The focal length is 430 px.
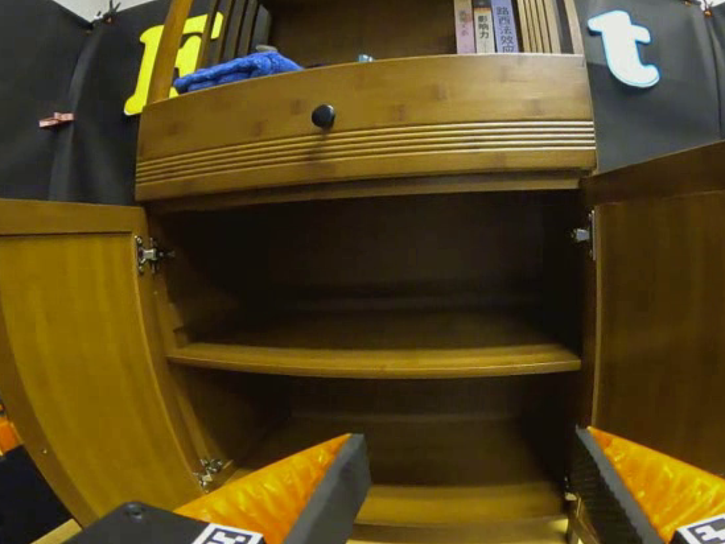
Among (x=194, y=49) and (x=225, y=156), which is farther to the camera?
(x=194, y=49)

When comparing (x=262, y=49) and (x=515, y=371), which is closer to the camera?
(x=515, y=371)

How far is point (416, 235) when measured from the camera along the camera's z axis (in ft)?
2.699

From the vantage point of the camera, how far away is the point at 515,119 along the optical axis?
0.387 meters

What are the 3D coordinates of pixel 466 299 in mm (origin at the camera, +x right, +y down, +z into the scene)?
(205, 62, 816)

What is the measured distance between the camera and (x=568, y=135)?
376mm

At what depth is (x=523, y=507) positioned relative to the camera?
499 millimetres

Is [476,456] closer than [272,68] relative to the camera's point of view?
No

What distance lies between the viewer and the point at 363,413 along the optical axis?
2.900ft

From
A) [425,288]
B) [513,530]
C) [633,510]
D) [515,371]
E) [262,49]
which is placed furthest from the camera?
[425,288]

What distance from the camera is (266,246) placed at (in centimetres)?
87.8

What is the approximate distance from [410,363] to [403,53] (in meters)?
0.692

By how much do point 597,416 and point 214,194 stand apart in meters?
0.515

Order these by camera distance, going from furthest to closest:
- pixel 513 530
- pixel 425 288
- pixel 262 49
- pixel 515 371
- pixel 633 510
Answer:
pixel 425 288
pixel 262 49
pixel 513 530
pixel 515 371
pixel 633 510

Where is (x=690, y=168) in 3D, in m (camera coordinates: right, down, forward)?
(0.202, -0.074, 0.199)

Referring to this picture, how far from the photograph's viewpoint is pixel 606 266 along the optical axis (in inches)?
13.86

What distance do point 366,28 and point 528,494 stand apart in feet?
3.416

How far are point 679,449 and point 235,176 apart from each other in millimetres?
515

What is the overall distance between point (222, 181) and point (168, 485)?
1.499 feet

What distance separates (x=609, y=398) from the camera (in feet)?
1.162

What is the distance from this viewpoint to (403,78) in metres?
0.409

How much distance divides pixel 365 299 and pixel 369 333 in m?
0.225

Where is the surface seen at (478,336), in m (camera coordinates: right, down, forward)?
(0.160, 0.104, 0.571)
